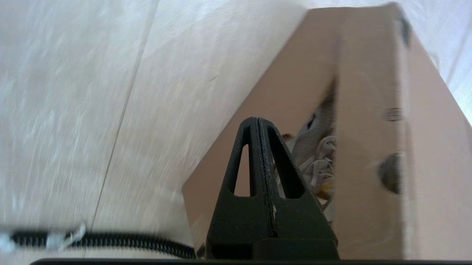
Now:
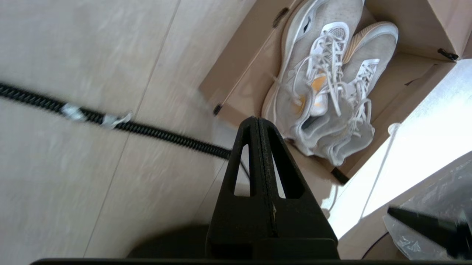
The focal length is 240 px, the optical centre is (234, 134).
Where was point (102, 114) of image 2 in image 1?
[46, 233]
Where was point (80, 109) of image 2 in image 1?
[12, 236]
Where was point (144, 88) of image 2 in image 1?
[98, 194]
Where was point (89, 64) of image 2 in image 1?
[18, 182]
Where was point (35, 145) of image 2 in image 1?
out of view
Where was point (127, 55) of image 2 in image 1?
[69, 163]
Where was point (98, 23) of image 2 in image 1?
[22, 133]
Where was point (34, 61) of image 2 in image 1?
out of view
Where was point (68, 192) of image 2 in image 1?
out of view
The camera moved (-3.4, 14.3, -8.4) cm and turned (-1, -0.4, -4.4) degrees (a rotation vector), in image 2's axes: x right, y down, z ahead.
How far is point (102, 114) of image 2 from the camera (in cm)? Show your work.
Match in image 1: (46, 233)
Lens distortion: small
With the camera's turn undone = (46, 233) rotated by (1, 0.4, 4.4) degrees = (43, 213)
Shift in y = 213 - 114 = 99 px
Pixels from centre = 213 - 134 = 79 px
Depth = (focal length * move down - pixels from centre * move ahead) / shift = (240 * 14.3 - 79 * (-8.4)) / 99 = (3432 - (-663.6)) / 99 = 4095.6 / 99 = 41.4 cm
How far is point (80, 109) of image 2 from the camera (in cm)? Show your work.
Match in image 1: (12, 236)
Lens distortion: small
With the camera's turn undone = (12, 236) rotated by (1, 0.4, 4.4) degrees = (10, 213)
Shift in y = 213 - 109 = 104 px
Pixels from centre = 213 - 134 = 79 px
Depth = (focal length * move down - pixels from centre * move ahead) / shift = (240 * 14.3 - 79 * (-8.4)) / 104 = (3432 - (-663.6)) / 104 = 4095.6 / 104 = 39.4 cm
